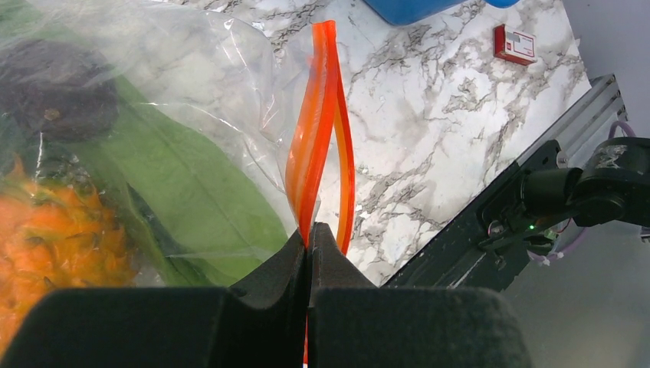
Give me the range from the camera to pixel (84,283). Somewhere near 17.8 cm.
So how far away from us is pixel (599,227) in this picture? About 54.3 cm from the camera.
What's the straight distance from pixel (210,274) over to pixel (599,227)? ~61.9 cm
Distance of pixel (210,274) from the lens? Looks like 21.5 cm.
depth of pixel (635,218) Depth: 33.3 cm.
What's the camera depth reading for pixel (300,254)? Roughly 10.4 cm.
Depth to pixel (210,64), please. I'd estimate 27.0 cm.
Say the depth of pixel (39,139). Close to 18.7 cm.
